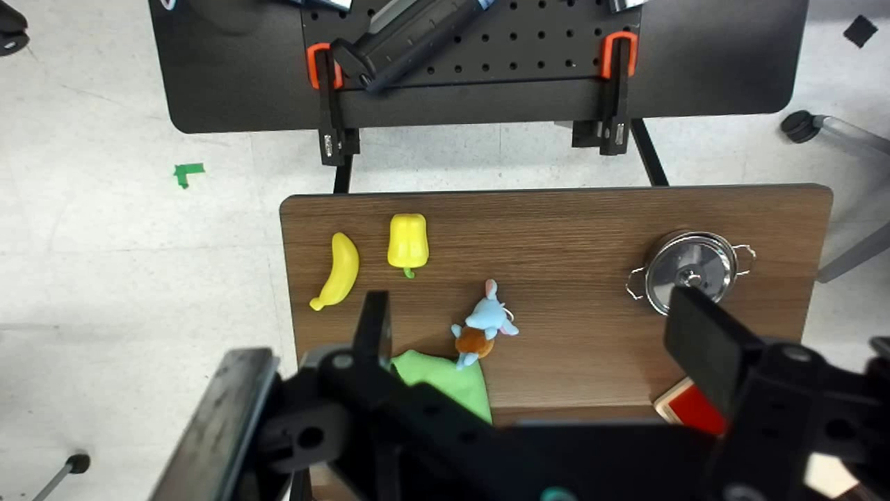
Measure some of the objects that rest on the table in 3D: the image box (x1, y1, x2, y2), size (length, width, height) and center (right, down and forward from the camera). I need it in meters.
1. yellow bell pepper: [387, 214, 429, 278], [0.063, 0.040, 0.045], [-0.040, -0.012, 0.560] m

